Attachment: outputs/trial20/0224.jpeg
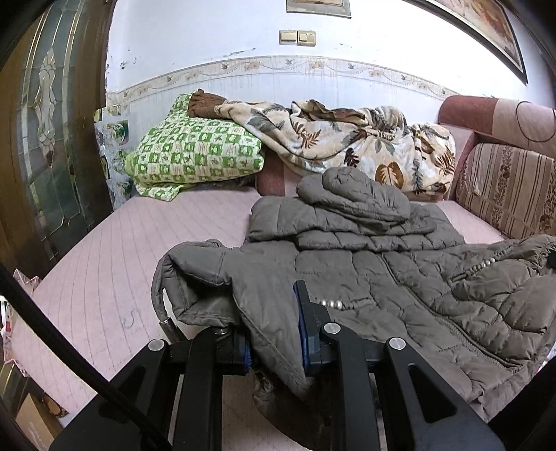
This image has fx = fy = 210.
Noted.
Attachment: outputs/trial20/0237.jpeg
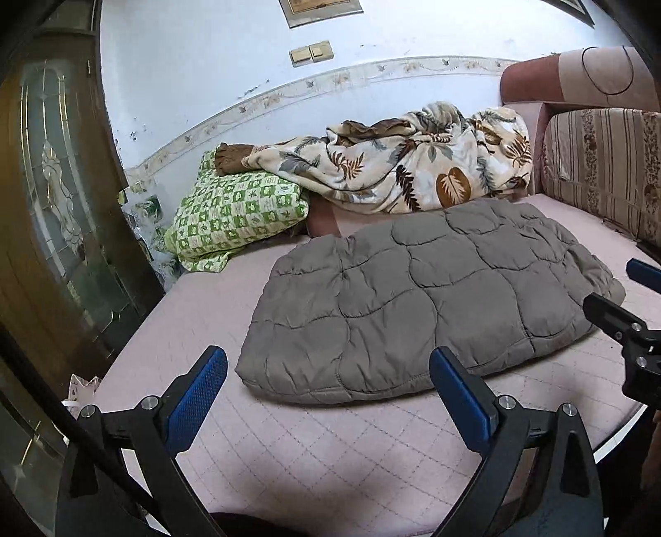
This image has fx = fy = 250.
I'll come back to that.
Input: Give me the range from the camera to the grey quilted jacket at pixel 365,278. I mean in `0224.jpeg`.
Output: around 299 millimetres
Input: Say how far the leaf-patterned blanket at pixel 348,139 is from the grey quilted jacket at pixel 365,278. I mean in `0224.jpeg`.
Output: around 568 millimetres
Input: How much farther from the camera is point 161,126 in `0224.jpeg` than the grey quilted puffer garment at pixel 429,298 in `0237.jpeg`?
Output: 434 millimetres
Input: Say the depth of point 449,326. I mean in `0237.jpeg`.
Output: around 225 millimetres
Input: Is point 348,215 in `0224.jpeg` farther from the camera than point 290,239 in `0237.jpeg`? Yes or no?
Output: no
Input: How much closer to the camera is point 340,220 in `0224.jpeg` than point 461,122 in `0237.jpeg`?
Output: 345 millimetres
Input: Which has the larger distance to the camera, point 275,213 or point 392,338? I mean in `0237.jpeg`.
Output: point 275,213
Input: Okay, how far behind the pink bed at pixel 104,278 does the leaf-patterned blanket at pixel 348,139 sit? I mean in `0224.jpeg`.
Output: around 368 millimetres
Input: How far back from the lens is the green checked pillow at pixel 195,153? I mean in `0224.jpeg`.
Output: around 617 millimetres
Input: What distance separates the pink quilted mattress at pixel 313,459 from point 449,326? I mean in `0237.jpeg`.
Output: around 195 millimetres
